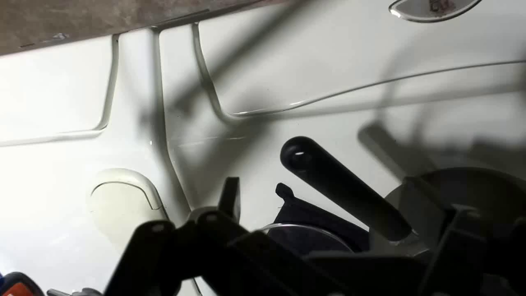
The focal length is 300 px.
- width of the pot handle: 2.7 centimeters
